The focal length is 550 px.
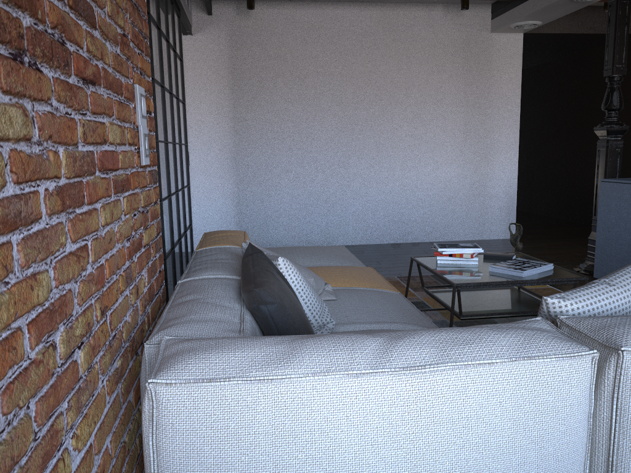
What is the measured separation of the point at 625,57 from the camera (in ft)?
14.9

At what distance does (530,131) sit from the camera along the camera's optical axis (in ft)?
30.1

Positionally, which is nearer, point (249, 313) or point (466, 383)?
point (466, 383)

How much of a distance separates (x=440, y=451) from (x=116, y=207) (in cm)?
100

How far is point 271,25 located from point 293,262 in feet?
13.9

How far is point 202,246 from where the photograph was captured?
2842 millimetres

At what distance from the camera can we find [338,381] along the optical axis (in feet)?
3.90

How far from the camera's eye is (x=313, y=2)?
6.00m

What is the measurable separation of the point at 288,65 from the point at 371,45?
96 centimetres

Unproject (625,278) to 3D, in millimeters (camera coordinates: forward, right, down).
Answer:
(1649, 936, 115)

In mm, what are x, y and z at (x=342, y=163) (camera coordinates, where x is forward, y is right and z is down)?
(6322, 310, -886)

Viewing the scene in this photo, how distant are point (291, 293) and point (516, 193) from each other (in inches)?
214

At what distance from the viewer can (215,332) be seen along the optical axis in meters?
1.45

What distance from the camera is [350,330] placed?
220 centimetres

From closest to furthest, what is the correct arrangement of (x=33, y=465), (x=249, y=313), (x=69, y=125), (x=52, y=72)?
(x=33, y=465)
(x=52, y=72)
(x=69, y=125)
(x=249, y=313)

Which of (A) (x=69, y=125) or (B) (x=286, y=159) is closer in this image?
(A) (x=69, y=125)

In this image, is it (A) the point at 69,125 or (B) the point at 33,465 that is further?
(A) the point at 69,125

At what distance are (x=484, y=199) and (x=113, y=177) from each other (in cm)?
579

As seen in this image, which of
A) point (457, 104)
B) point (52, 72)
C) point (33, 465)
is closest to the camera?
point (33, 465)

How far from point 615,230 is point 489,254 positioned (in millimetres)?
1500

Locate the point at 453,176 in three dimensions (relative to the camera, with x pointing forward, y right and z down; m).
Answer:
(6.51, 1.65, -0.76)

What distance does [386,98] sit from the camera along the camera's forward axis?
626cm

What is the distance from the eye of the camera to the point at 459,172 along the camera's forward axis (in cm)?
651
